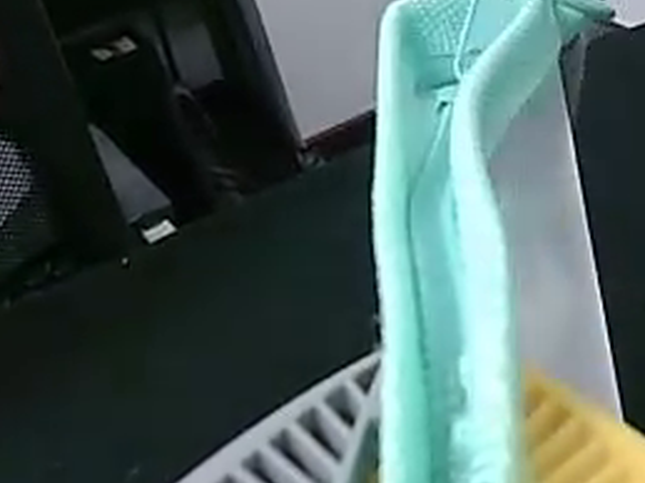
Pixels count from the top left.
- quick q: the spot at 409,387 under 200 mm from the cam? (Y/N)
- Y.
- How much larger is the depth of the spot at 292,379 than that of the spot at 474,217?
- 384 mm.
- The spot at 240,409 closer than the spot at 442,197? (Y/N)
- N.
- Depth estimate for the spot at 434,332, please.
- 134 mm.
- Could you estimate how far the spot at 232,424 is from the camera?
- 511 mm.
